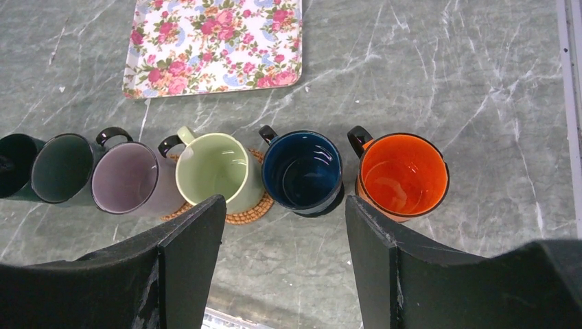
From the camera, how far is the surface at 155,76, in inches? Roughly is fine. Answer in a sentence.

It's roughly 19 in from the lens.

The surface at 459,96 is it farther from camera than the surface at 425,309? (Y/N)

Y

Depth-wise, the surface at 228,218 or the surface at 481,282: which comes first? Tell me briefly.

Closer: the surface at 481,282

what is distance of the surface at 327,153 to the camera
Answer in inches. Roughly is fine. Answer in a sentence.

I'd estimate 14 in.

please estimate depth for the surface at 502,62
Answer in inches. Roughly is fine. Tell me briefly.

Somewhere near 16 in.

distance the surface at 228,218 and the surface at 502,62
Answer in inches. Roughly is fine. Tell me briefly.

roughly 17 in

